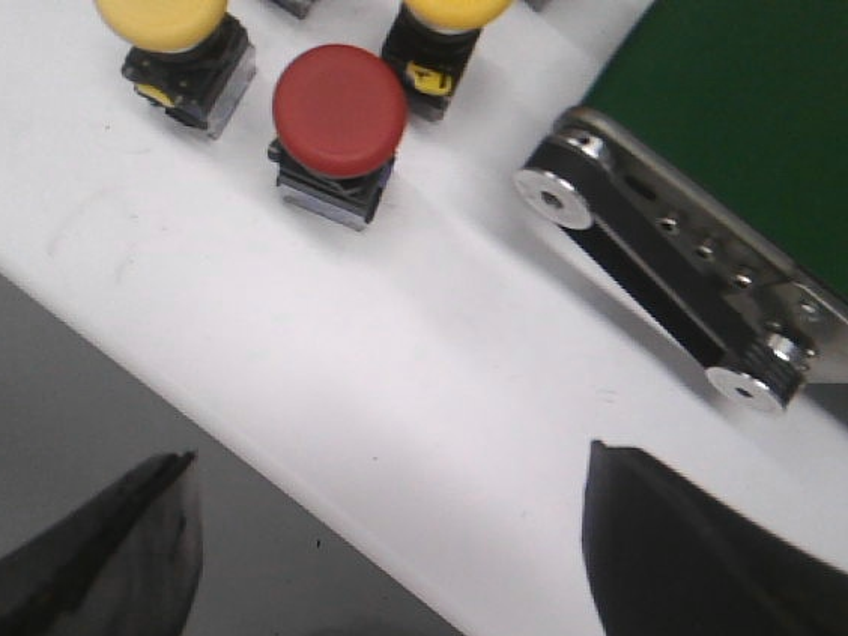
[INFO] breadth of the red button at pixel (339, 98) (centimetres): 3.8
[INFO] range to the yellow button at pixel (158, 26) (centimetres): 20.6
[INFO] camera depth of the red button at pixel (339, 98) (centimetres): 21.0
